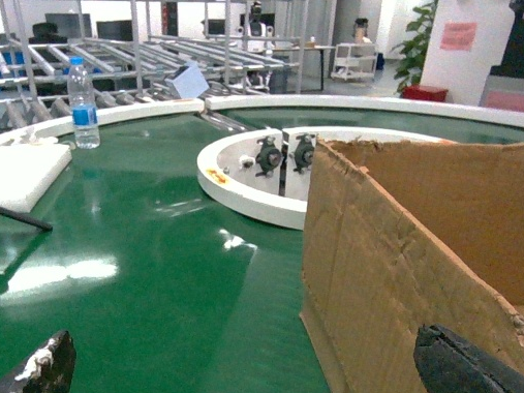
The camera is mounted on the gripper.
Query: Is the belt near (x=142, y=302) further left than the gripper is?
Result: Yes
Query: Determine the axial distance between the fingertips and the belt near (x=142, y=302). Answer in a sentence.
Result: In the pointing direction, the distance still to close between the jaws and the belt near (x=142, y=302) is 33.2 centimetres.
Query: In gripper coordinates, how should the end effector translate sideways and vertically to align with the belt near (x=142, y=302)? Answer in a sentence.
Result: In the gripper's own frame, pointing the fingers straight at the belt near (x=142, y=302) calls for a shift of 9.6 centimetres to the left and 24.3 centimetres down.
